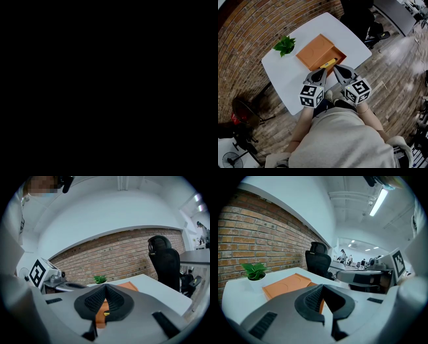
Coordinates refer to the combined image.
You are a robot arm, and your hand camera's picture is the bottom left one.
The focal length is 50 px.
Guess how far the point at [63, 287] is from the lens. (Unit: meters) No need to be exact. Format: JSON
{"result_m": 0.09}
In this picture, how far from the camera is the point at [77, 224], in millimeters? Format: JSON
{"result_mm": 705}
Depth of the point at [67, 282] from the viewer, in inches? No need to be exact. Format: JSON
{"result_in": 5}
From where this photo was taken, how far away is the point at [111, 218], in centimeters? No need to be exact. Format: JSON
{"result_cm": 63}
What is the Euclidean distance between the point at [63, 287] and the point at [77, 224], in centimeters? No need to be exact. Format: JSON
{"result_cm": 101}
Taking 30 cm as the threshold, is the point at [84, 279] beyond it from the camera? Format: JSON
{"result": true}
